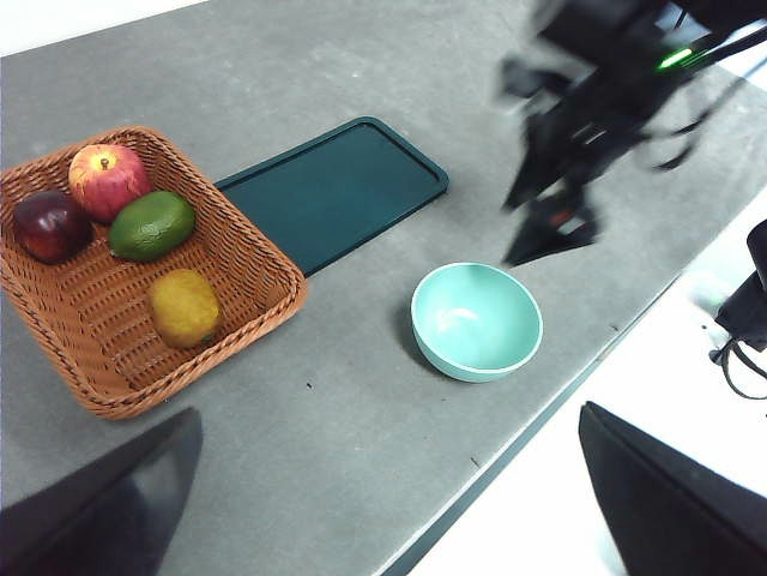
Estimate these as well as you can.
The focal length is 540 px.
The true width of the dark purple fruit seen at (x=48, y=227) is 59 mm.
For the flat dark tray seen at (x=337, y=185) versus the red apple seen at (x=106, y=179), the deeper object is the flat dark tray.
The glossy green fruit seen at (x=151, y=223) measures 56 mm across.
